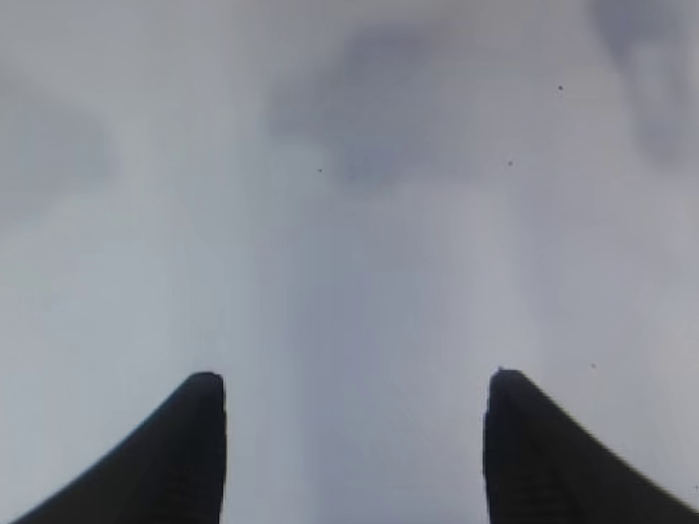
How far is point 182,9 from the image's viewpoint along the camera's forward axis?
26.4 centimetres

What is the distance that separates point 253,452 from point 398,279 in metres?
0.10

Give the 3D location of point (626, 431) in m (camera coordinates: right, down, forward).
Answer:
(0.129, 0.079, 0.325)

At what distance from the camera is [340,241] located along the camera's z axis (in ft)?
0.94

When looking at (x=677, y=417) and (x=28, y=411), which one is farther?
(x=677, y=417)

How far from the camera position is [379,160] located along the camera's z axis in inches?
11.29

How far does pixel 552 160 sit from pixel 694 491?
17.6 centimetres

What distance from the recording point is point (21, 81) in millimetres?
254

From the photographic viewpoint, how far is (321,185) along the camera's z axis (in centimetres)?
28.2

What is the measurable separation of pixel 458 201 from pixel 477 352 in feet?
0.22

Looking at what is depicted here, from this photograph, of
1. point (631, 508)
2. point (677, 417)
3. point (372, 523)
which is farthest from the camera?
point (677, 417)

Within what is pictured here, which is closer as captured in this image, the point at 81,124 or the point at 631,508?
the point at 631,508

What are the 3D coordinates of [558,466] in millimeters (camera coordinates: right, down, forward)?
(26, 26, 88)

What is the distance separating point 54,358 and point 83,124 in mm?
91

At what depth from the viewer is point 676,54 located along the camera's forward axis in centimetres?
31.2

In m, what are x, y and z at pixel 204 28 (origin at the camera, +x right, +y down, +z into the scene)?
(-0.057, -0.092, 0.266)

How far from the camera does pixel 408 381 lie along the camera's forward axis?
299 millimetres

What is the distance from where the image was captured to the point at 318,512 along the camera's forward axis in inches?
11.63

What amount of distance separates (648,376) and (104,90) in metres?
0.27

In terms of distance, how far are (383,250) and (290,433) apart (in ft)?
0.28

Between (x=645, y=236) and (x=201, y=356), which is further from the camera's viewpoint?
(x=645, y=236)

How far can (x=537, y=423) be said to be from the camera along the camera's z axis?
98 mm

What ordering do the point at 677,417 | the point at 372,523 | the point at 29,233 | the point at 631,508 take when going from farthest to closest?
the point at 677,417 → the point at 372,523 → the point at 29,233 → the point at 631,508
